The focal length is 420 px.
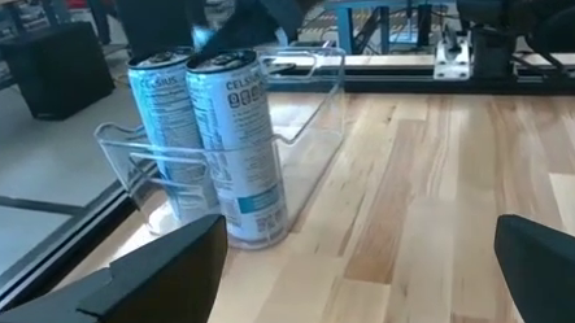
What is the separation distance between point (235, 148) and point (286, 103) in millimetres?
331

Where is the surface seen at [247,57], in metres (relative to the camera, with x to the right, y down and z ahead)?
(-0.029, -0.078, 0.321)

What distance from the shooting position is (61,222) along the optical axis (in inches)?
81.02

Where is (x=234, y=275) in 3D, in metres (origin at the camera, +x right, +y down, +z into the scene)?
(-0.042, 0.093, 0.349)

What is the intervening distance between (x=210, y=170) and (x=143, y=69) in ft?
0.30

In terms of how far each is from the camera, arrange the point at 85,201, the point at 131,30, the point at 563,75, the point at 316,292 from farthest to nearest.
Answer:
the point at 131,30 → the point at 85,201 → the point at 563,75 → the point at 316,292

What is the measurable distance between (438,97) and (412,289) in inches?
14.29

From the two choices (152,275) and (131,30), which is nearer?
(152,275)

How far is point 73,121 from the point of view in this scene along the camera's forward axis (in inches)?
124.73

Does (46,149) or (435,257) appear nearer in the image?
(435,257)

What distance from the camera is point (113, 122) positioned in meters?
3.04

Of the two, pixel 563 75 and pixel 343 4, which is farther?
pixel 343 4

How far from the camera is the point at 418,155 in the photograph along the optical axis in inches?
18.31

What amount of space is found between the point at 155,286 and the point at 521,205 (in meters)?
0.37

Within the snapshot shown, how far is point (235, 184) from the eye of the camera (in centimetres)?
34.6

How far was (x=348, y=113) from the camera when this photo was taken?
0.58m

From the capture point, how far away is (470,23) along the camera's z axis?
55.9cm

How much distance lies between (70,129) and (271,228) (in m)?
3.05

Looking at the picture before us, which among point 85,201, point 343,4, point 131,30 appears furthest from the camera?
point 131,30

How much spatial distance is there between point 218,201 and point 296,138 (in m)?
0.18

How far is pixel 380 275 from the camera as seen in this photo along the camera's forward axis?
322 mm

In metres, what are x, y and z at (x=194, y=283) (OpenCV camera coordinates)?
(-0.019, 0.025, 0.089)

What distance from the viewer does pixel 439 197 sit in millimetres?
394
